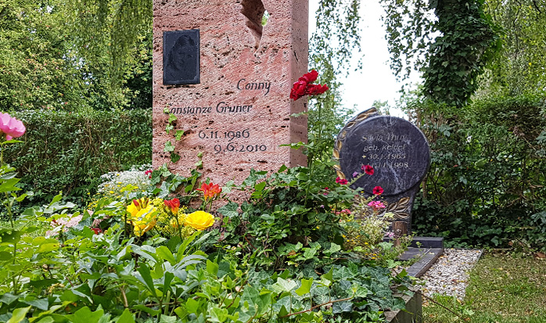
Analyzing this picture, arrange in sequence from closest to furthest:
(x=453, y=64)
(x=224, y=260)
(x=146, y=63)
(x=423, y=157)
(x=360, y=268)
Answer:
(x=224, y=260)
(x=360, y=268)
(x=423, y=157)
(x=453, y=64)
(x=146, y=63)

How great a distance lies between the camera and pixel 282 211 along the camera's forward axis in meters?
3.74

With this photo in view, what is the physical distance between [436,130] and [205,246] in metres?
5.58

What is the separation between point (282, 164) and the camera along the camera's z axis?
4284 mm

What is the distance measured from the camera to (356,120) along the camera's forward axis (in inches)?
322

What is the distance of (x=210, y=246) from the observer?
3974mm

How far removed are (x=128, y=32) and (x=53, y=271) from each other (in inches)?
372

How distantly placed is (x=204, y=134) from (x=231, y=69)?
0.57 metres

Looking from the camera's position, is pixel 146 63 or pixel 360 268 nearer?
pixel 360 268

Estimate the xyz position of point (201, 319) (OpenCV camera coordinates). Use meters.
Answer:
(-0.22, 0.47, 1.69)

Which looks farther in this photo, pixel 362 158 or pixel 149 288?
pixel 362 158

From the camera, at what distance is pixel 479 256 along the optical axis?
7.43 meters

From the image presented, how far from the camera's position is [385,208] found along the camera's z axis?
729cm

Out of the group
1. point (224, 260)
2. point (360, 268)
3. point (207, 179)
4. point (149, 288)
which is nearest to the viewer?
point (149, 288)

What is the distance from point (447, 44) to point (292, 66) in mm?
5878

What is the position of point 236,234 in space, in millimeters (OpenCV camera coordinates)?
(-262, 515, 4007)

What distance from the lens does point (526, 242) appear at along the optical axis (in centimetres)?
776

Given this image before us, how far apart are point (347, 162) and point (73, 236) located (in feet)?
18.6

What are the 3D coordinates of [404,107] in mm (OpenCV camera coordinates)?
(2064, -860, 8957)

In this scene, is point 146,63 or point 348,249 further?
point 146,63

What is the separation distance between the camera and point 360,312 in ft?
10.2

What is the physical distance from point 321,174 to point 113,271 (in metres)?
2.20

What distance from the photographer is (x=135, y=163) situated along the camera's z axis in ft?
34.1
